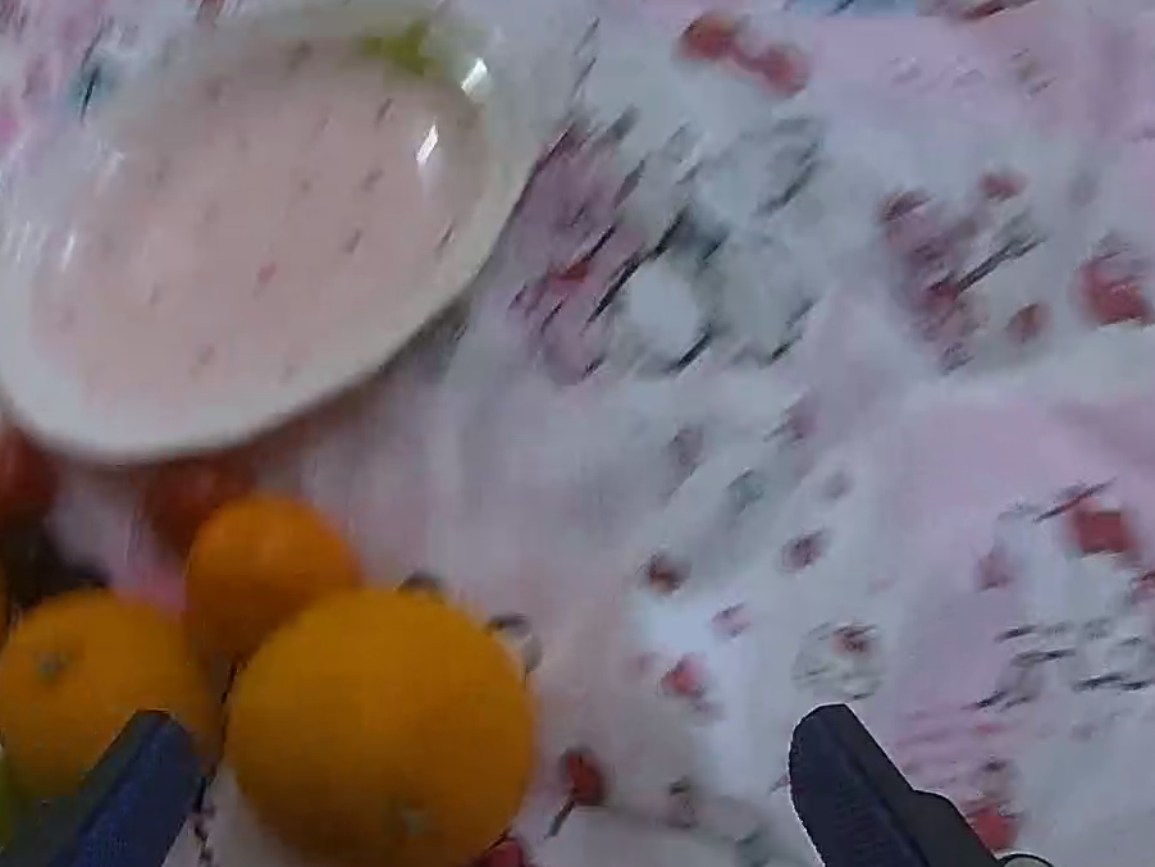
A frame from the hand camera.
**Question:** In the real world, how wide is the orange at <380, 725>?
**Answer:** about 59 mm

**Question:** Estimate how far from the lens the plate is.
**Answer:** about 252 mm

**Question:** Give me the depth of the orange at <380, 725>.
**Answer:** about 137 mm

